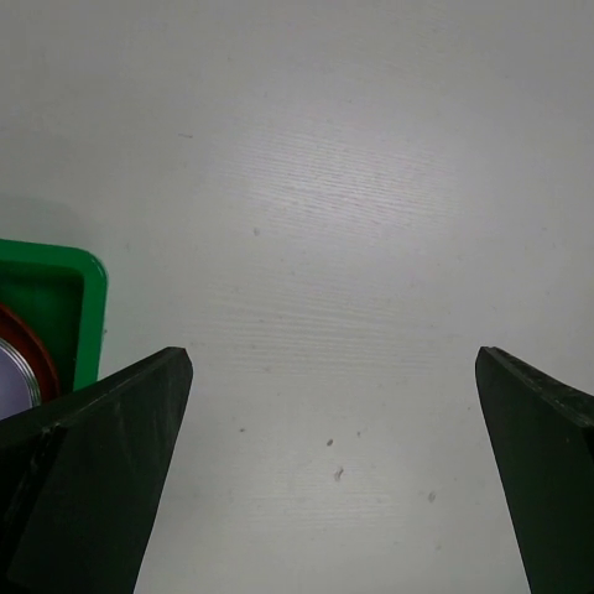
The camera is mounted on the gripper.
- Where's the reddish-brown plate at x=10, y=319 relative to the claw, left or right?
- Left
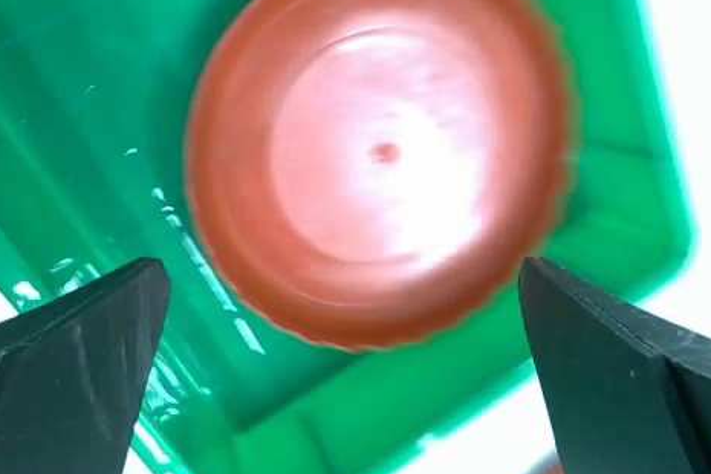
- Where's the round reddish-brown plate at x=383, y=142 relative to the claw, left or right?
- Right
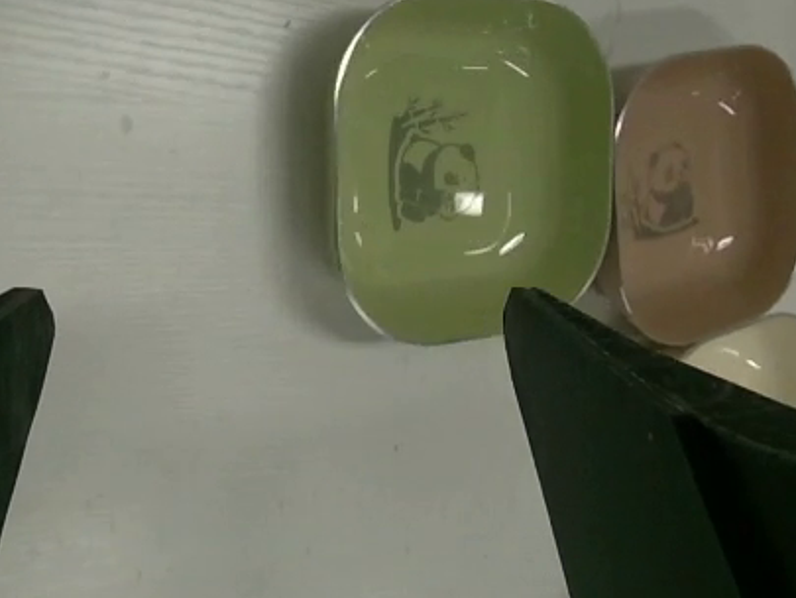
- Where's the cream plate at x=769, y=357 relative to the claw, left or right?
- Right
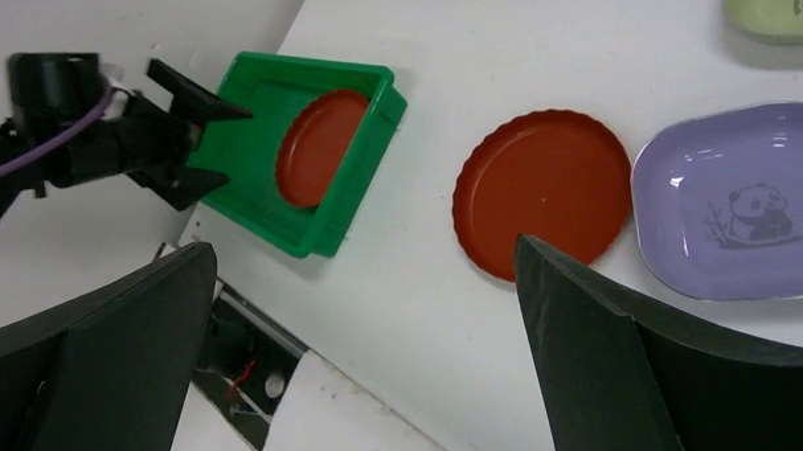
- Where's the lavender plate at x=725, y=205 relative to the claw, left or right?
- Right
